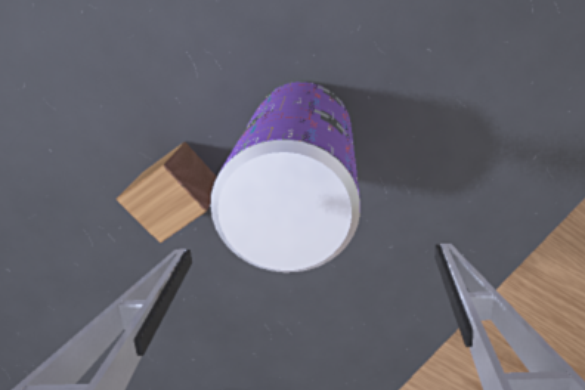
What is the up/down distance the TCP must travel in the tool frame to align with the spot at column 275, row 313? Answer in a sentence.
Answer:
Looking through the wrist camera, the vertical separation between the gripper's forward line and the spot at column 275, row 313 is 17.1 centimetres down.
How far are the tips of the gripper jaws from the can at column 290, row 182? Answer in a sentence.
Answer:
The distance from the fingertips to the can at column 290, row 182 is 5.3 centimetres.
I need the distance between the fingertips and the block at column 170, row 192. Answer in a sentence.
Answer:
The block at column 170, row 192 is located 16.7 centimetres from the end effector's fingertips.
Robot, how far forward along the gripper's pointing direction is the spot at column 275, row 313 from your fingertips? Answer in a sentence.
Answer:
The approach-axis offset between the TCP and the spot at column 275, row 313 is 17.3 centimetres.
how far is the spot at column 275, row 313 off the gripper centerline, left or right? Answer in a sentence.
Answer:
The TCP must translate sideways to align with the spot at column 275, row 313, by 4.5 centimetres left.
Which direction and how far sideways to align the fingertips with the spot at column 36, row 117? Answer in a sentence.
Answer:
The off-center distance of the spot at column 36, row 117 from the gripper centerline is 19.6 centimetres left.
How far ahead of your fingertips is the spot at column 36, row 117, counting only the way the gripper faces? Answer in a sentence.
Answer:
The approach depth from the fingertips to the spot at column 36, row 117 is about 17.0 centimetres.
